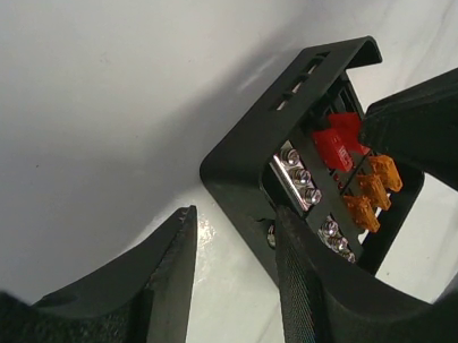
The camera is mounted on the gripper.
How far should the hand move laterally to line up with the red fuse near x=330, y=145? 4.2 cm to the right
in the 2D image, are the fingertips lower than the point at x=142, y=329 no
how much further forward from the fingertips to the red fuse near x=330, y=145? 3.0 cm
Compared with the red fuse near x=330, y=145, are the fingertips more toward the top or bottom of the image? bottom
